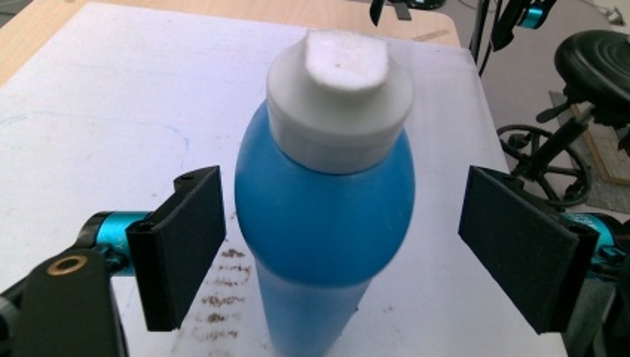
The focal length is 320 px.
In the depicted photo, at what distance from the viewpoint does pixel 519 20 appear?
231 mm

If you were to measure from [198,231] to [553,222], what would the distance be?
86mm

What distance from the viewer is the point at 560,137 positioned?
954 mm

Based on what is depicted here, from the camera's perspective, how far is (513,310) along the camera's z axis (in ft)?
0.766

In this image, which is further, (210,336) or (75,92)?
(75,92)

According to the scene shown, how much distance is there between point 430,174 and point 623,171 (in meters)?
1.395

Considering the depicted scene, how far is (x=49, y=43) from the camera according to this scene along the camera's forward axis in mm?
365

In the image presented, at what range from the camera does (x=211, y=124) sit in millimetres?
315

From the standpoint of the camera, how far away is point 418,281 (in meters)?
0.240

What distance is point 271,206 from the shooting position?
7.9 cm

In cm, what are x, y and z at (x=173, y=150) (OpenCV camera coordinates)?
(-12.9, -2.5, 29.3)

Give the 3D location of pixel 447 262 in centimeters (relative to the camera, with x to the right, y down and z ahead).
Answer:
(10.3, 6.5, 25.0)

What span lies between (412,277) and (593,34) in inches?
35.87

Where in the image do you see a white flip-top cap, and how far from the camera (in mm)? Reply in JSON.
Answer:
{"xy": [339, 89], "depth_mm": 56}

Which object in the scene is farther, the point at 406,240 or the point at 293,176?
the point at 406,240

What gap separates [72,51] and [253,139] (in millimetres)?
401

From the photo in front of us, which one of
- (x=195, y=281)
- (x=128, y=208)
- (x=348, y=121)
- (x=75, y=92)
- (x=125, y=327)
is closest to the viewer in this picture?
(x=348, y=121)

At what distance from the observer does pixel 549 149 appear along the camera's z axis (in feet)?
3.278
